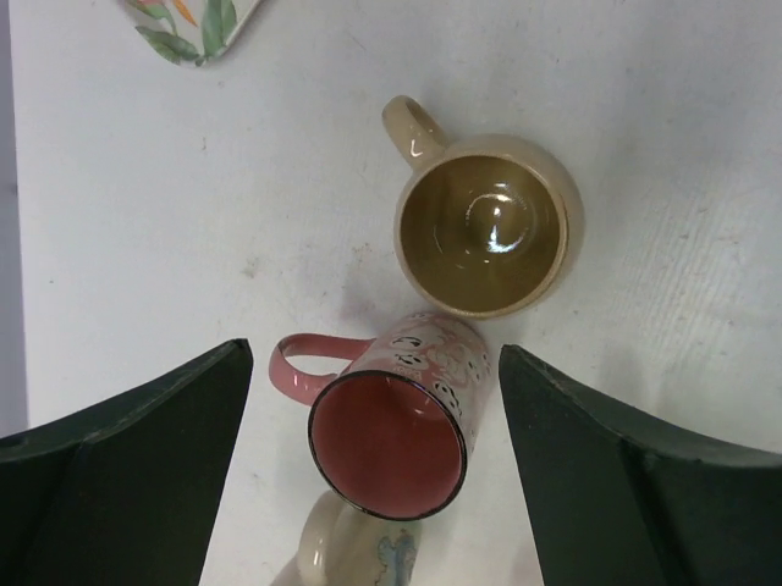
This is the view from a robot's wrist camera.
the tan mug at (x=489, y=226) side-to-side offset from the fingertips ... 0.07 meters to the right
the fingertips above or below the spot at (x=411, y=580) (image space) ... above
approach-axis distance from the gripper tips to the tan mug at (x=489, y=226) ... 0.15 meters
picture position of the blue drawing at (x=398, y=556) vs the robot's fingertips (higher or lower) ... lower
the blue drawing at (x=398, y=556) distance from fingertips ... 0.25 meters
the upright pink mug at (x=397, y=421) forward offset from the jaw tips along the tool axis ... 0.07 meters
